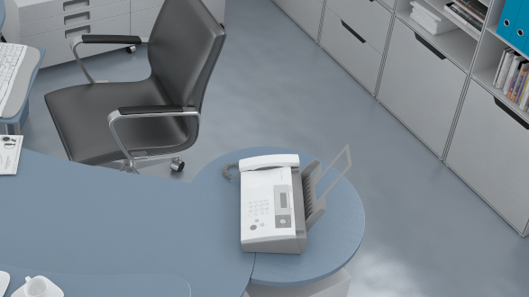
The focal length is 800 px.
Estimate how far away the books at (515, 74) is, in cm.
367.7
